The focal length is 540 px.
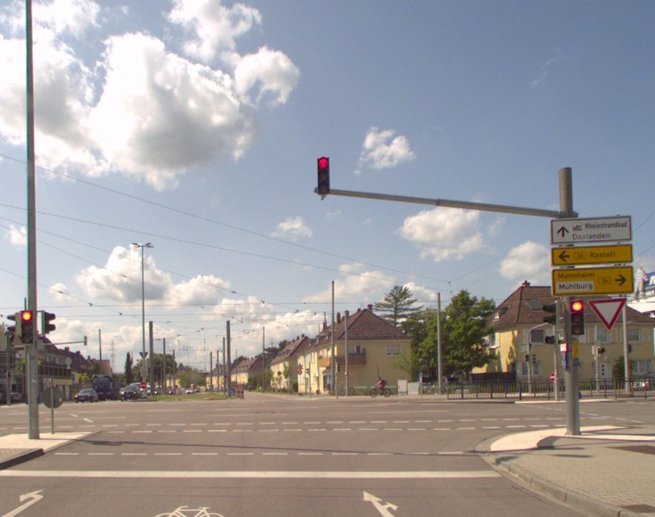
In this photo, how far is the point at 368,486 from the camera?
7245mm

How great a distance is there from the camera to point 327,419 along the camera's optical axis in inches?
691

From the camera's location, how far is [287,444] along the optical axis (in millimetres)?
11582

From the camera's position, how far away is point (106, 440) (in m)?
11.9

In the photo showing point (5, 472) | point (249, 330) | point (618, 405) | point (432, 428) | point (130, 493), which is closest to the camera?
point (130, 493)

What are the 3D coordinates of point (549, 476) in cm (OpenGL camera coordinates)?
(314, -307, -775)

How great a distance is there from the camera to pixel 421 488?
7.30 metres

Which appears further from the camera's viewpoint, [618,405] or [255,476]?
[618,405]

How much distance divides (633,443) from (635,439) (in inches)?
42.5

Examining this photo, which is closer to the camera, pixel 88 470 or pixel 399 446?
pixel 88 470

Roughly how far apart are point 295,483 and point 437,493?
6.37 feet

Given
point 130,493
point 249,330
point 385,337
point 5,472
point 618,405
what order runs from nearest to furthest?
1. point 130,493
2. point 5,472
3. point 618,405
4. point 249,330
5. point 385,337

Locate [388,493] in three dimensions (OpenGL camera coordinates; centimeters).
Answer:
(84, -315, -714)

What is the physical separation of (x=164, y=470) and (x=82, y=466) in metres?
1.57

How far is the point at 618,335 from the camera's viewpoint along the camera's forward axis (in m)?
52.2

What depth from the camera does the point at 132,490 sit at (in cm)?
663

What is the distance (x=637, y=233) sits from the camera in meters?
13.9

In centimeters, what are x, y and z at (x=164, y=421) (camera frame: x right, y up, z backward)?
(-544, -525, -1695)

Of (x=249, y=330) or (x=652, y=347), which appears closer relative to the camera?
(x=249, y=330)

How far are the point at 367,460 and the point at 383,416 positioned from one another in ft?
28.7

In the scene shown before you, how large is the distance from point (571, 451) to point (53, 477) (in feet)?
30.2

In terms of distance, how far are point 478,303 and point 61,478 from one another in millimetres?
47056

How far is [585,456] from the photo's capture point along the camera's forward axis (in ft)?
31.0
